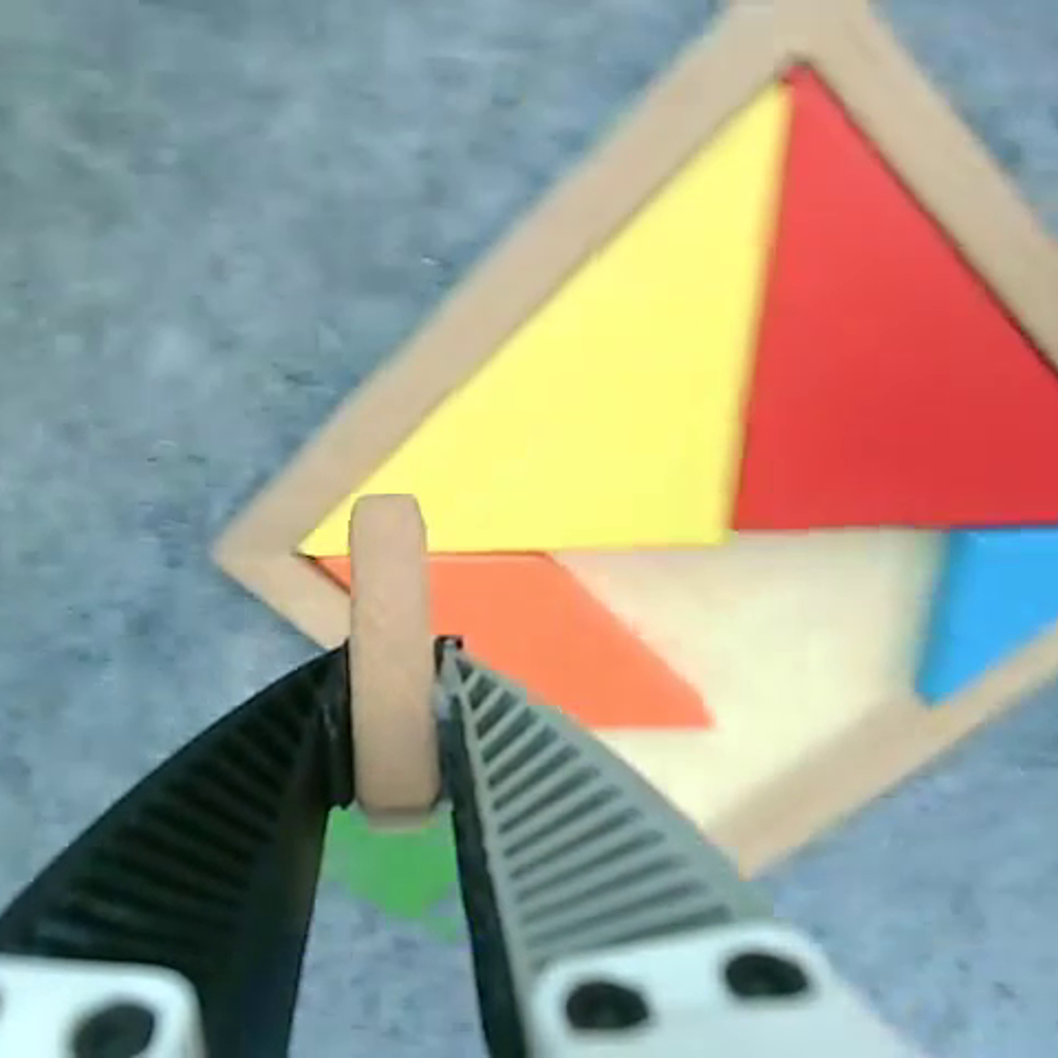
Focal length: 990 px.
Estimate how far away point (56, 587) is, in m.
0.177
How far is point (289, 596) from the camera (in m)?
0.167
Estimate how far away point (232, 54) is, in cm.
14.0
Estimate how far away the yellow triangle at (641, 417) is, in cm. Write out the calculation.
Real span ~ 4.3 cm
Endpoints: (536, 311), (728, 506)
Span in the image = sqrt((728 - 536)**2 + (506 - 311)**2) = 274 px
Distance = focal length * real span / span in the image = 990 * 4.3 / 274 = 15.5 cm
